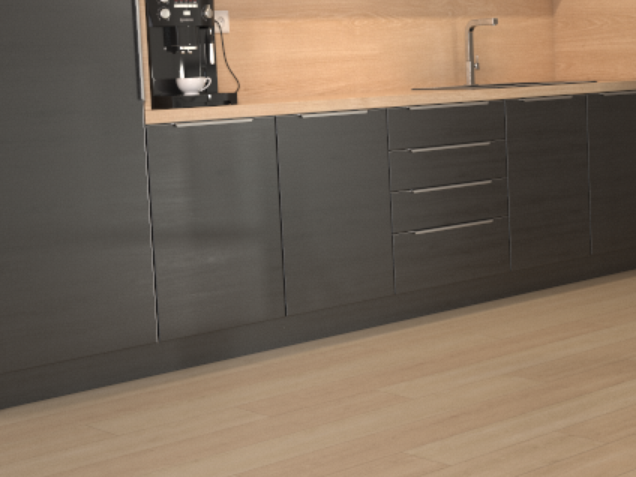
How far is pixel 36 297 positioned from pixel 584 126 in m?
2.53

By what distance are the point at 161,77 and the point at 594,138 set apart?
2047mm

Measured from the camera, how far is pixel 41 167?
402cm

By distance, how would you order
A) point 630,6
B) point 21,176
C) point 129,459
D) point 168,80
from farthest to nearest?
point 630,6, point 168,80, point 21,176, point 129,459

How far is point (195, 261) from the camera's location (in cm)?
437

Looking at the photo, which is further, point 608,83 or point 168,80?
point 608,83

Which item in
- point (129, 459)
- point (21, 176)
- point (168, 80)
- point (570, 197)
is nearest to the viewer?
point (129, 459)

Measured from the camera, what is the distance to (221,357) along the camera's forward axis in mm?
4523

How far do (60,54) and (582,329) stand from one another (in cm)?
201

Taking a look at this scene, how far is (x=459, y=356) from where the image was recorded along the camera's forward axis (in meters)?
4.36

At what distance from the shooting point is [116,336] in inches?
166

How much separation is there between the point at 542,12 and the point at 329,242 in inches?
82.0

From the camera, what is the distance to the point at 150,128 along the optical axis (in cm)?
424

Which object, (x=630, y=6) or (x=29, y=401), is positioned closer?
(x=29, y=401)

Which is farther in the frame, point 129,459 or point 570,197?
point 570,197

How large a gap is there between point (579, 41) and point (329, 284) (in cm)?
212

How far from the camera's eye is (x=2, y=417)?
3954 mm

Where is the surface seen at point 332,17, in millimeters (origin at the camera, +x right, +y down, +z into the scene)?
(59, -900, 5402)

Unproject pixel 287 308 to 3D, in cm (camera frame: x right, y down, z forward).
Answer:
(-10, 24, 462)

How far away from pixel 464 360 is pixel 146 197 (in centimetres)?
114

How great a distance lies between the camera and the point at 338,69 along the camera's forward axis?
544 centimetres

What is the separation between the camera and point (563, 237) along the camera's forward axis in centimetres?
548

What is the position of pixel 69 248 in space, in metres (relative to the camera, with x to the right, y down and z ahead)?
(-0.74, 0.03, 4.09)
